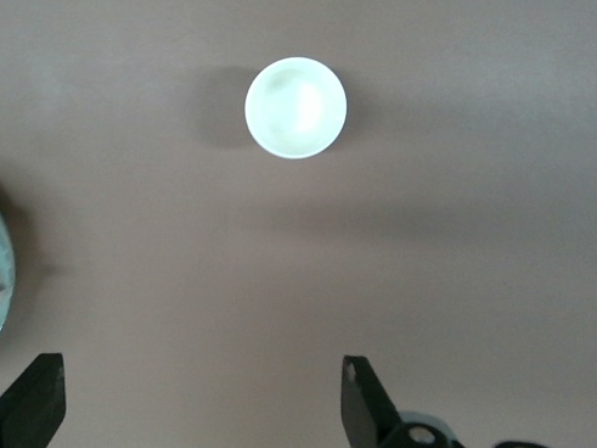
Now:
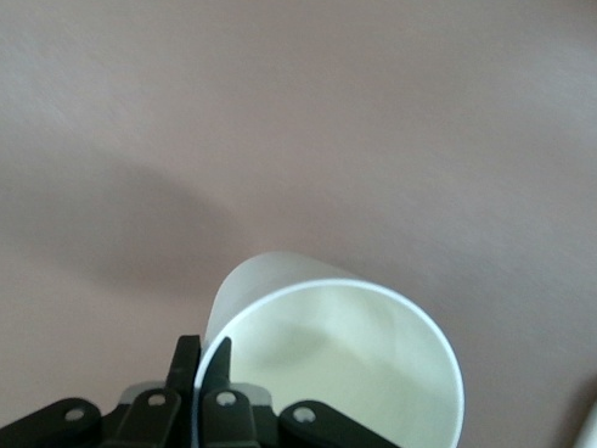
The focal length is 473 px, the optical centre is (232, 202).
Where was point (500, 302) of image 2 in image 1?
[596, 54]
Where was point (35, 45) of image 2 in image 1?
out of view
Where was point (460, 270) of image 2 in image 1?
[562, 43]
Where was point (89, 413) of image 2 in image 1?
on the gripper
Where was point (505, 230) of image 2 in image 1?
[587, 5]
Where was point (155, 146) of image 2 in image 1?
[343, 32]
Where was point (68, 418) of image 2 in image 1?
on the gripper
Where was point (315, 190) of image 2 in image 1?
[451, 24]
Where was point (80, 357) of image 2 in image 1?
[334, 179]
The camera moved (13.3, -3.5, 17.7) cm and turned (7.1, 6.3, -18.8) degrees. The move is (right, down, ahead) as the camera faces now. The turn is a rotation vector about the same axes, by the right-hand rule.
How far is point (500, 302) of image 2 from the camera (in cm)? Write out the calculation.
Same point in image 1: (596, 54)
Lens distortion: small
Corrected for the turn = (596, 54) rotated by (-7.1, -6.3, 18.8) degrees = (531, 229)
Disparity in y = 229 - 302 = -73 px
Pixels from centre = 229 - 202 = 27 px
Depth = (focal length * move down - pixels from centre * move ahead) / disparity = (473 * (-3.5) - 27 * 17.7) / (-73) = (-1655.5 - 477.9) / (-73) = -2133.4 / (-73) = 29.2 cm
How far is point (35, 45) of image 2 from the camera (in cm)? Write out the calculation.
Same point in image 1: out of view, so can't triangulate
Depth ≈ 26.6 cm
